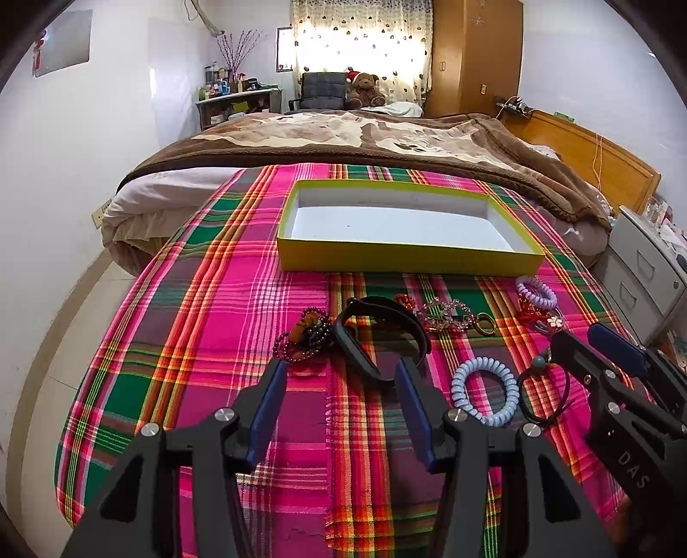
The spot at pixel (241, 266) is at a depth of 23.7cm.
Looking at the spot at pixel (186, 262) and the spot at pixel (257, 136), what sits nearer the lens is the spot at pixel (186, 262).
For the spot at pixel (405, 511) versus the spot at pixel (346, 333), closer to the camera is the spot at pixel (405, 511).
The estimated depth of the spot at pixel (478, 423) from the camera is 6.9cm.
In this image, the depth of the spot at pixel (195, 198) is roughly 53.1cm.
